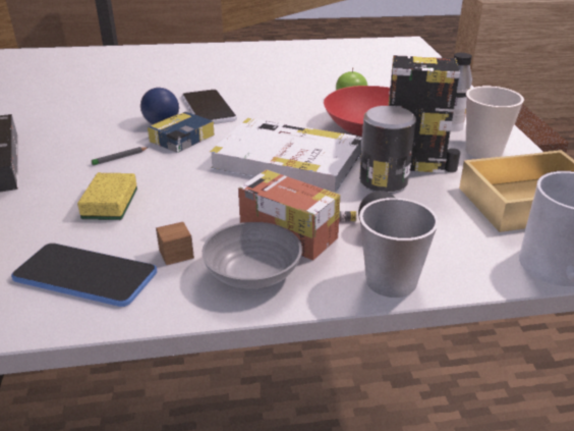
Prompt: What's the distance from my viewpoint to the can at (x=387, y=149)? Write numbers in words.
Response: eighty-five centimetres

Prompt: At what distance from the camera does the book at (x=288, y=153) appear? Write numbers in words.
Response: ninety-four centimetres

Prompt: Which is further off, the spot at pixel (x=202, y=187) or the cube at (x=175, y=243)?
Response: the spot at pixel (x=202, y=187)

Prompt: How far into the scene is the cup at (x=392, y=255), counting from the camera? Write numbers in words.
Response: sixty-five centimetres

Prompt: For this image, determine the depth of the spot at pixel (x=22, y=278). Write numbers in words.
Response: seventy-two centimetres

Prompt: How far is the spot at pixel (x=295, y=203) from me, looking through this camera? Write numbers in words.
Response: seventy-four centimetres

Prompt: Find the distance between the spot at pixel (x=370, y=118) and the camera. Write numbers in words.
Response: eighty-five centimetres

